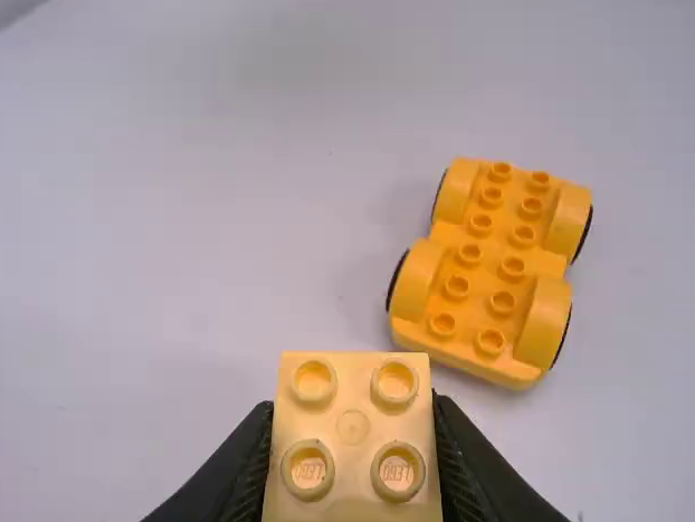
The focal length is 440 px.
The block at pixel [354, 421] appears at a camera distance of 83 millimetres.
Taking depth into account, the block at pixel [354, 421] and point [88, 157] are 241 millimetres apart.
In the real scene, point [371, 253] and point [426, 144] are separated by 78 millimetres, point to point.
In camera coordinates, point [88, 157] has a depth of 250 millimetres.
